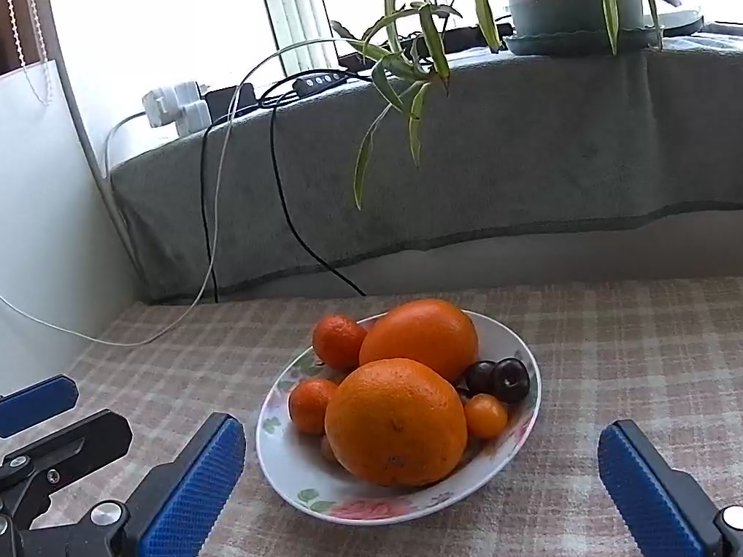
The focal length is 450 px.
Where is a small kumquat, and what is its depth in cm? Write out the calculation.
Position in the image: (485, 416)
Edges: (482, 394), (492, 439)
Span in pixels = √((492 − 482)² + (439 − 394)²) = 46 px
True span ≈ 2.5 cm
Distance = focal length × true span ÷ span in pixels = 450 × 2.5 ÷ 46 = 24.5 cm
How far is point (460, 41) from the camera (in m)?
0.467
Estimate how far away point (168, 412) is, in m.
0.349
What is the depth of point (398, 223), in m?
0.435
